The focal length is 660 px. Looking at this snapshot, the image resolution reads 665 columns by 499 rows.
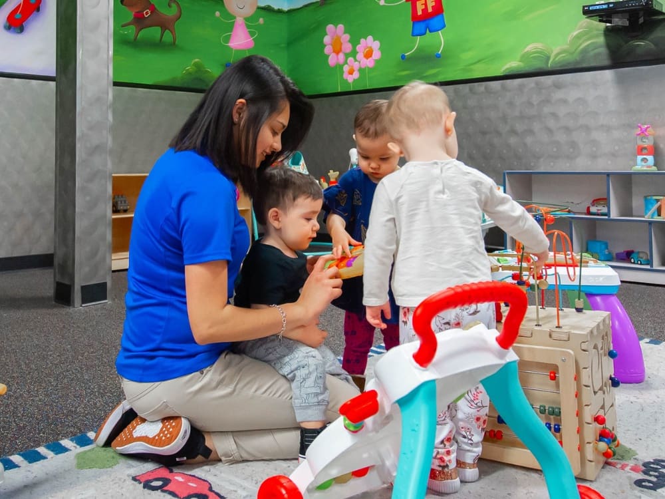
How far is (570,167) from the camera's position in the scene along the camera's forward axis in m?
5.25

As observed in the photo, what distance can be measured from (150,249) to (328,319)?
2030mm

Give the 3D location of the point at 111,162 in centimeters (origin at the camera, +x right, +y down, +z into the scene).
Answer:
(-137, -54, 407)

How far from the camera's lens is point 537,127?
213 inches

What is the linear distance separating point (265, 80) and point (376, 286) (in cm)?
57

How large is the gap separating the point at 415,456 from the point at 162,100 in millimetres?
5848

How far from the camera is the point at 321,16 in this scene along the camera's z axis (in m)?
7.07

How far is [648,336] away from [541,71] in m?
3.04

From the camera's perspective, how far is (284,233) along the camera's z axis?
1744 mm

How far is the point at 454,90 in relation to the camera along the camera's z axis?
5.93 m

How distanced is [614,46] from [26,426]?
4.72 m

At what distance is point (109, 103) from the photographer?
405 centimetres

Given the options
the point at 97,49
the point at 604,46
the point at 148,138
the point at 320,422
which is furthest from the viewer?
the point at 148,138

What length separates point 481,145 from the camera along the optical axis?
18.9 feet

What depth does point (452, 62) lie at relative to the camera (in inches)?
235

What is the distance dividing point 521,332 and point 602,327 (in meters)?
0.25

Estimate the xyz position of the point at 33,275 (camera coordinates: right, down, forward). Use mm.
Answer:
(-2390, 205, 5262)

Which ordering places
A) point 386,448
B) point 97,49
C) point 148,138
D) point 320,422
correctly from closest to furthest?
1. point 386,448
2. point 320,422
3. point 97,49
4. point 148,138

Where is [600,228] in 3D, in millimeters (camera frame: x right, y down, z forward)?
(2100, -164, 5164)

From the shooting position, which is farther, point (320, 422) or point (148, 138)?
point (148, 138)

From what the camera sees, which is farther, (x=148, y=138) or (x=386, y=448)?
(x=148, y=138)

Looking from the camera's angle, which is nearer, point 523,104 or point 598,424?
point 598,424

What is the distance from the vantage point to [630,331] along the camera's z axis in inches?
91.1
